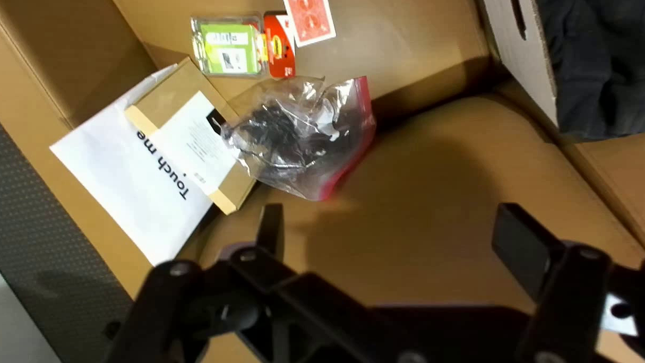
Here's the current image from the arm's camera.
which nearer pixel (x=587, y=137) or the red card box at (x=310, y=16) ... Pixel (x=587, y=137)
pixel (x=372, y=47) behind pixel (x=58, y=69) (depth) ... 0.12 m
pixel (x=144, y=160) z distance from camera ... 0.61 m
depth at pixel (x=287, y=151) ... 0.68 m
